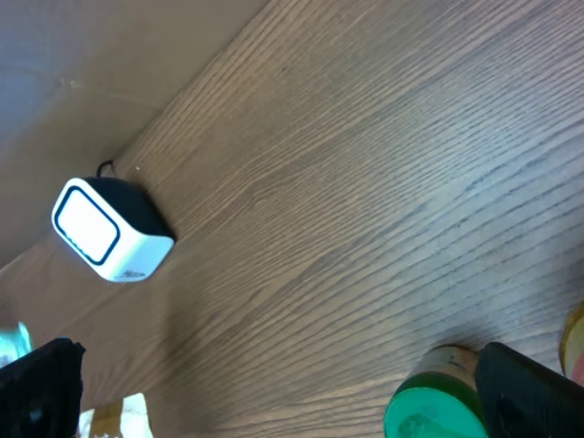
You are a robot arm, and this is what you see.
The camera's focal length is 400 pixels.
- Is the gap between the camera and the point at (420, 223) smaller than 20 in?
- yes
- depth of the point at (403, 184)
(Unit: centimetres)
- 33.1 cm
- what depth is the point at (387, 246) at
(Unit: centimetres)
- 34.0 cm
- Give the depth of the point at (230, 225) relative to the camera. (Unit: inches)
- 17.1 in
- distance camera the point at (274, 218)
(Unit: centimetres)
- 40.3 cm
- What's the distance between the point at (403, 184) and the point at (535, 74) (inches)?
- 4.7 in
